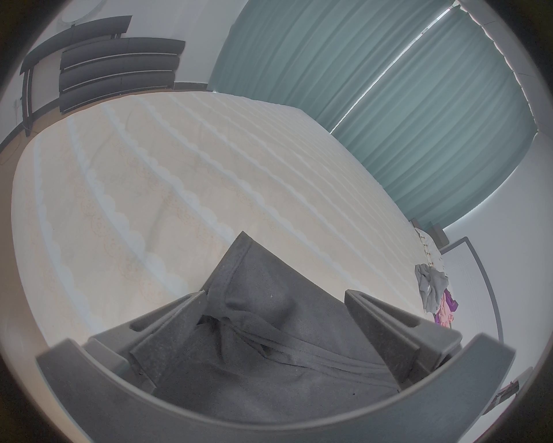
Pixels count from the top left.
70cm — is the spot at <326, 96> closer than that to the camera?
no
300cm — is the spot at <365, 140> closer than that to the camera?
yes
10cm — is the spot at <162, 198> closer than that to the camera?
no
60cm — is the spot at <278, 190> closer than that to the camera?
yes
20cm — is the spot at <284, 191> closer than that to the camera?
no
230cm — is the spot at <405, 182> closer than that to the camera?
yes
